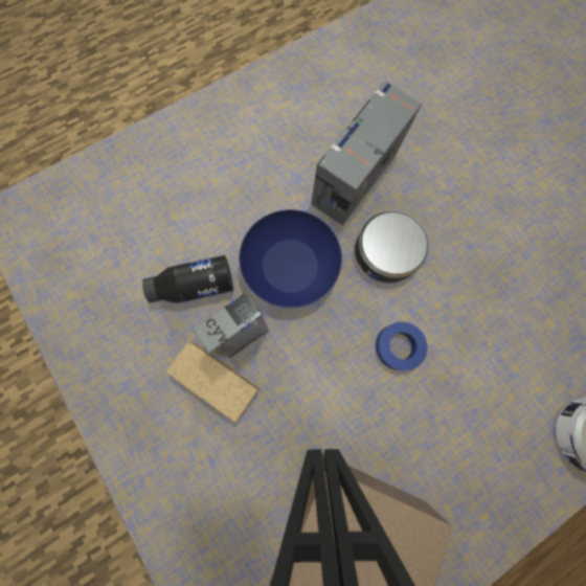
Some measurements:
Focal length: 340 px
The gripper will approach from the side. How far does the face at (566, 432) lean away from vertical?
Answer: 0 degrees.
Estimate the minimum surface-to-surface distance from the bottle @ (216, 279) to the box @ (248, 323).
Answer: 3.6 centimeters.
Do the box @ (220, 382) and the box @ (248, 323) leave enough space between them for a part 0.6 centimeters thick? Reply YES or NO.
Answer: YES.
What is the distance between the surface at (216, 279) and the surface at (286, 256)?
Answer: 9.8 centimeters.
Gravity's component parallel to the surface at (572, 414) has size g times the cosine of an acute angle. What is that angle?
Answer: 1 degree.
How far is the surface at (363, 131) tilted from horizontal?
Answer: 0 degrees.
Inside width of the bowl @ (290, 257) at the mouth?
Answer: 11.9 centimeters.
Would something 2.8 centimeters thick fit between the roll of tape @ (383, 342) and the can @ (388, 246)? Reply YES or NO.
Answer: YES.
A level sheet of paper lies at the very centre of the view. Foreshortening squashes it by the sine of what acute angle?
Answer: 77 degrees.
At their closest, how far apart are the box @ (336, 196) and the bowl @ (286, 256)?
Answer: 2.4 centimeters.
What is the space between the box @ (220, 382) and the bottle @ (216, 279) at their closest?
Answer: 4.8 centimeters.
